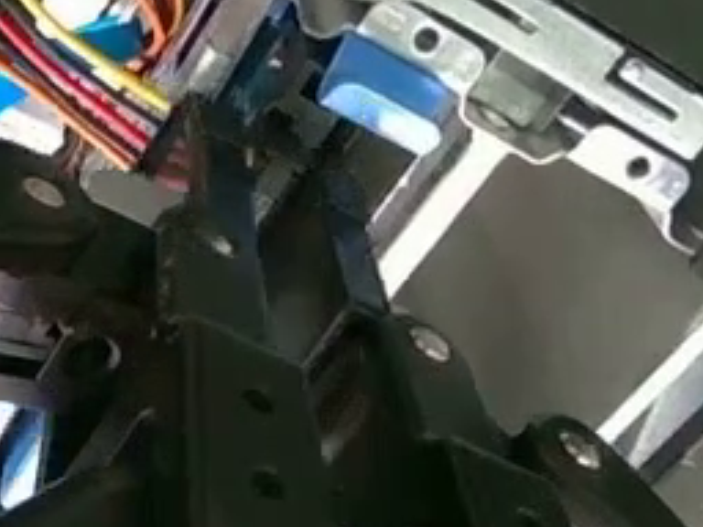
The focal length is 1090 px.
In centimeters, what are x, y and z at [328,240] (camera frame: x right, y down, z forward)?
(-0.3, -0.3, 14.1)

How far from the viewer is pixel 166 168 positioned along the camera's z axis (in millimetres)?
145

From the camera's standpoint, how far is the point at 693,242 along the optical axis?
0.160 m

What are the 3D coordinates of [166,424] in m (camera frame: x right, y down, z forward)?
(-0.015, 0.013, 0.087)

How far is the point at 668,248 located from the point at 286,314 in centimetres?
8.7

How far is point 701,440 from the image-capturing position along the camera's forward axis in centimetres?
16.7

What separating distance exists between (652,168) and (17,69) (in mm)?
91

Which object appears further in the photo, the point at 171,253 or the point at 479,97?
the point at 479,97

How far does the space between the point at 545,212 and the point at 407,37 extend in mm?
121

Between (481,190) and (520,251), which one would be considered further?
(481,190)

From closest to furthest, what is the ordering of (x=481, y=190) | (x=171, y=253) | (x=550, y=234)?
(x=171, y=253) < (x=550, y=234) < (x=481, y=190)

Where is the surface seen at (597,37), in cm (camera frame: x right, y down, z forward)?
(2.9, -2.8, 13.8)

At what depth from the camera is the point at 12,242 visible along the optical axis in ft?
0.320

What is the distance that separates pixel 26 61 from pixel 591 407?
10.6cm

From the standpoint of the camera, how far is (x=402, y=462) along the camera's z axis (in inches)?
4.27

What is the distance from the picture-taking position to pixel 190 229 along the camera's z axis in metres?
0.116

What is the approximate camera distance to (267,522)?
0.254 feet

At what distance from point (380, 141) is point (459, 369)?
44 millimetres

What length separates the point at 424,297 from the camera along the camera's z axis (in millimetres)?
303

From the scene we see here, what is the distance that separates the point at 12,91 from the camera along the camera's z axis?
23.4 centimetres

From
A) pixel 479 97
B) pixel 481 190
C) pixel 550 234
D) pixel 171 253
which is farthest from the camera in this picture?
pixel 481 190

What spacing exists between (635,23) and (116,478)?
0.275 ft
